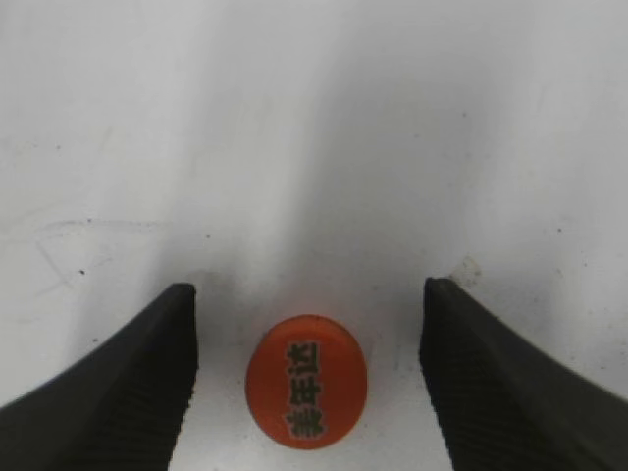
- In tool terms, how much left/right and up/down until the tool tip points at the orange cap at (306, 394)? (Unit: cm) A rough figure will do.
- 0 cm left; 1 cm down.
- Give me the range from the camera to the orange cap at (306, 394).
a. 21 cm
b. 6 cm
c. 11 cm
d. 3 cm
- c
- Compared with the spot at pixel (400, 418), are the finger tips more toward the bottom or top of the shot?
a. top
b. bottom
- a
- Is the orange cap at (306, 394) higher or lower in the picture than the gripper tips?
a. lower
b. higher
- a
